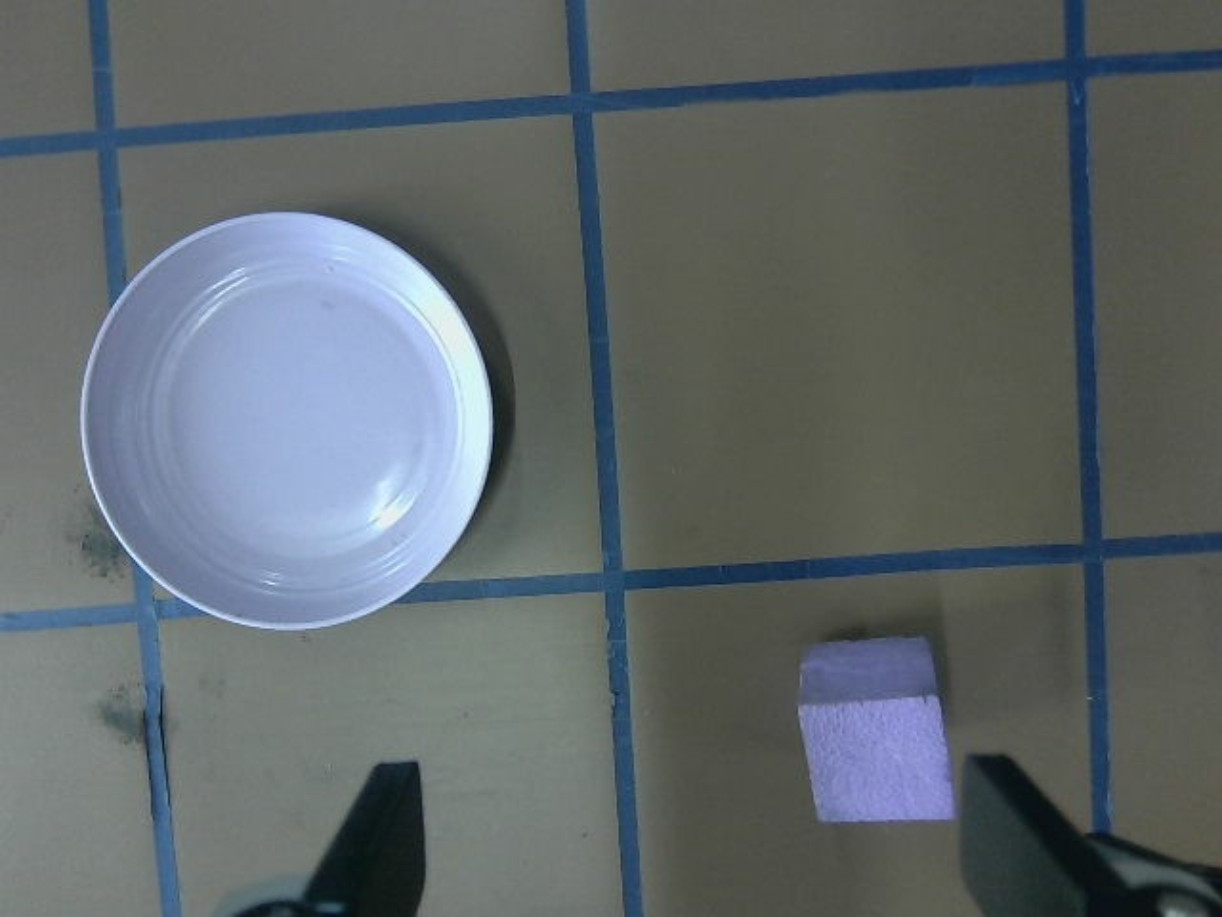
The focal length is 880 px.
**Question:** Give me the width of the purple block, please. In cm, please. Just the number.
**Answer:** 5.8

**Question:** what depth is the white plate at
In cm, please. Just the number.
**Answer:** 44.2

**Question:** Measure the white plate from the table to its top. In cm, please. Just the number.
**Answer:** 2.4

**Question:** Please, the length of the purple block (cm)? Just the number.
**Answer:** 8.3

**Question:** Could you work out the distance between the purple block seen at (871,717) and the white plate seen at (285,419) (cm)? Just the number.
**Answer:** 31.2

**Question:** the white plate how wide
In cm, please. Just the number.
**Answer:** 19.7

